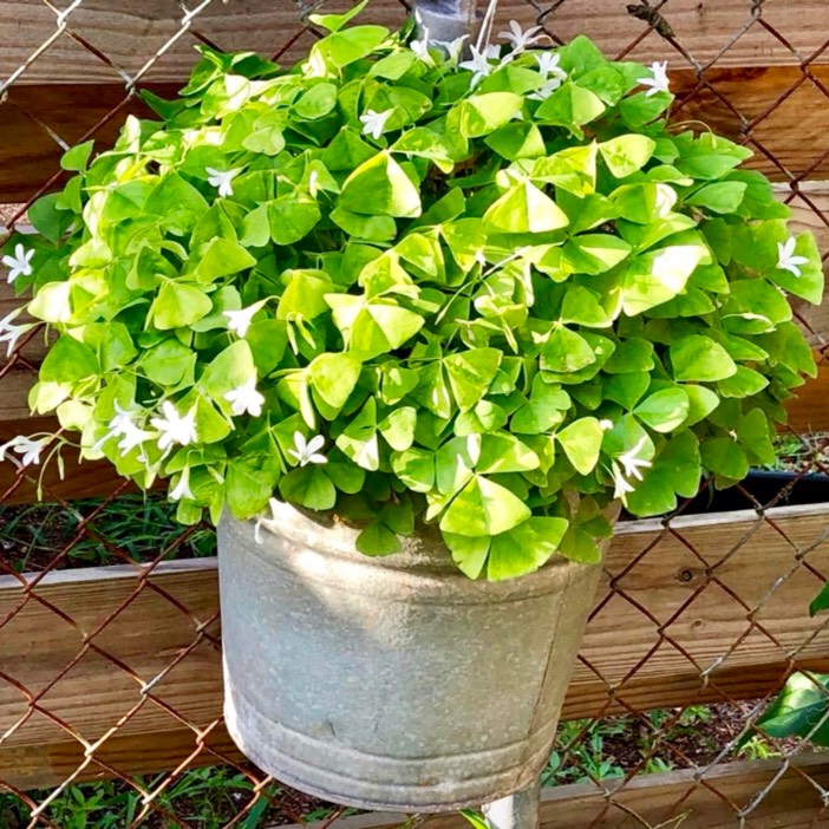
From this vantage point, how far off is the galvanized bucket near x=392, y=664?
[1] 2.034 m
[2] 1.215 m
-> 2
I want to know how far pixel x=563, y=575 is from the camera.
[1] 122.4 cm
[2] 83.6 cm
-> 1
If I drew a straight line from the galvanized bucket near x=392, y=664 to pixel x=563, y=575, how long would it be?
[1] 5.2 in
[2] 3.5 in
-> 1
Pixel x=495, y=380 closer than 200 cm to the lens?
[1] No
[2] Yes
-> 2
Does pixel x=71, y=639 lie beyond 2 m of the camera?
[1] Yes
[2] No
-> 2
